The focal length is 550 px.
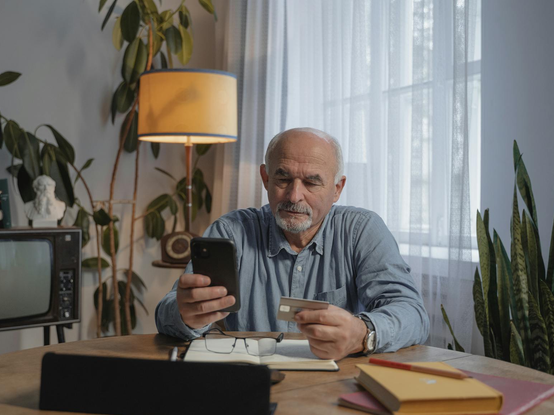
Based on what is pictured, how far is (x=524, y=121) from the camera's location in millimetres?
1985

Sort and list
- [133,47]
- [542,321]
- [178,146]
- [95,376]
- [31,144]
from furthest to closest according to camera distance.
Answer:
[178,146]
[133,47]
[31,144]
[542,321]
[95,376]

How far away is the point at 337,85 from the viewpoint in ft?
8.82

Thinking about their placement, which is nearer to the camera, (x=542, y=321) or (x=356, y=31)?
(x=542, y=321)

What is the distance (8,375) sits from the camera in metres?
1.03

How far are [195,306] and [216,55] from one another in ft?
9.08

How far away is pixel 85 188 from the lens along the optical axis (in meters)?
3.22

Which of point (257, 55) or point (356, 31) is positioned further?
point (257, 55)

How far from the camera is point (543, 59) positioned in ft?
6.30

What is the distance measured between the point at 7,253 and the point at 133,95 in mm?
1245

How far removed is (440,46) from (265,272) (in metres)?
1.22

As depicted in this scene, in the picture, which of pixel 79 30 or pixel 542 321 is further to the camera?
pixel 79 30

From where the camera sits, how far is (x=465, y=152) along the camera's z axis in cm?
208

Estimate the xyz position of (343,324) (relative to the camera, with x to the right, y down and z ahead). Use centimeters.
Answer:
(13, 23, 108)

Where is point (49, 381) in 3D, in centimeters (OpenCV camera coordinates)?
(-35, 26, 84)

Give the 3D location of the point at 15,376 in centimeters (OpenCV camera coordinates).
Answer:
(-49, 31, 102)

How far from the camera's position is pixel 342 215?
1673mm

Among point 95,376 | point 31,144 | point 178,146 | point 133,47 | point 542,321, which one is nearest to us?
point 95,376

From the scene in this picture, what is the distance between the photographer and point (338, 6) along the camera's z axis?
2.69 m

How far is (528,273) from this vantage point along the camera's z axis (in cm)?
161

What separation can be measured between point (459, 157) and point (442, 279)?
50 cm

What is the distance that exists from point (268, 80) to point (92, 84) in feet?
3.42

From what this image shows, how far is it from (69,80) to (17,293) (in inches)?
53.9
